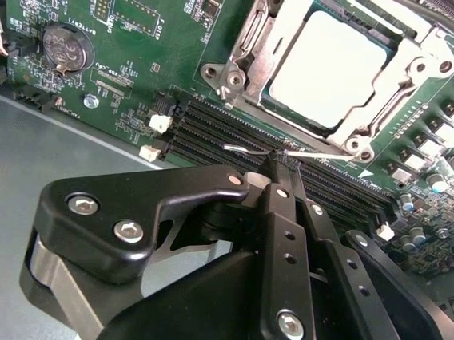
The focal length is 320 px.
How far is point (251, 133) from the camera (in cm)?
17.2
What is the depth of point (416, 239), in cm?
20.3
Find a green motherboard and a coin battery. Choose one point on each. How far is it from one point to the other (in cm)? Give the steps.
Green motherboard: pixel (121, 88), depth ~ 16.6 cm
Coin battery: pixel (63, 48), depth ~ 14.9 cm
Offset across the image ~ 2.5 cm
Depth offset = 16.6 - 14.9 = 1.7 cm
Total distance = sqrt(offset across the image**2 + depth offset**2) = sqrt(2.5**2 + 1.7**2) = 3.0 cm
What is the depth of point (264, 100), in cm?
15.7
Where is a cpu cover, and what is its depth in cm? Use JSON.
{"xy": [244, 44], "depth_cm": 14.0}
